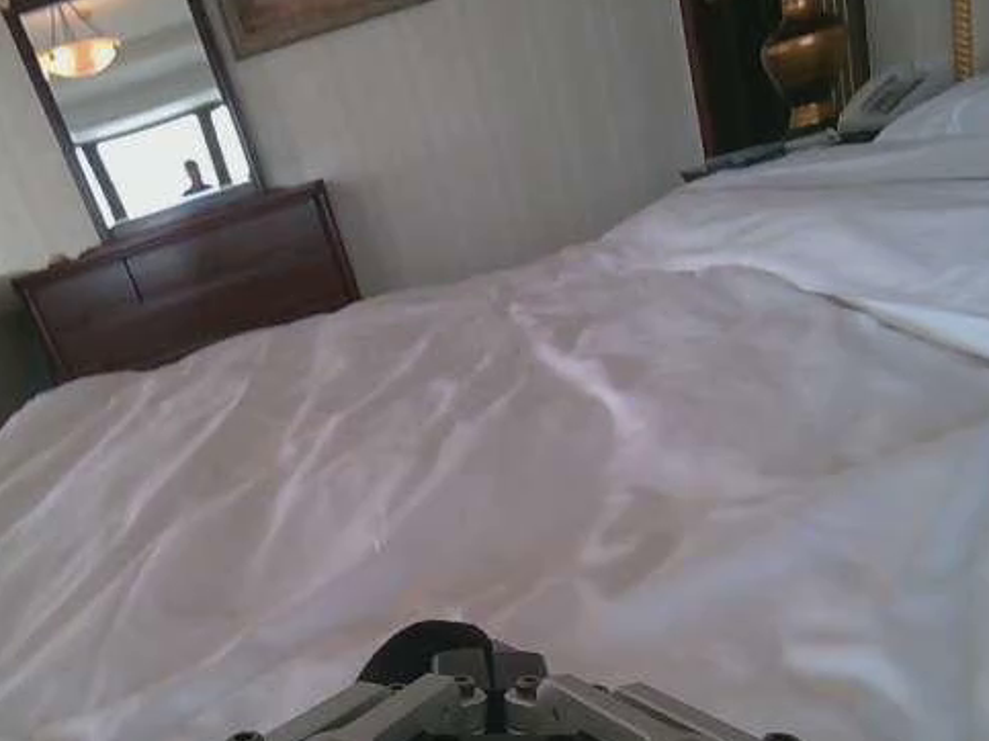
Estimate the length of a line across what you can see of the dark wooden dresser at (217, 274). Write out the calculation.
Physical span ≈ 110.6 cm
Opposite edges: (41, 329), (338, 237)
Span in the image = √((338 − 41)² + (329 − 237)²) = 311 px
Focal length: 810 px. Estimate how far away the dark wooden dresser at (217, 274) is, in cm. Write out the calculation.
Distance from the camera = focal length × physical span / span in the image = 810 × 110.6 / 311 = 288.1 cm
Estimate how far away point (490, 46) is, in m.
3.119
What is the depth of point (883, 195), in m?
0.760
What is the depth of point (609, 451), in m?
0.558
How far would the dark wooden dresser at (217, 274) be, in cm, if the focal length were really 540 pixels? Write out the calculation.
Distance from the camera = focal length × physical span / span in the image = 540 × 110.6 / 311 = 192.0 cm
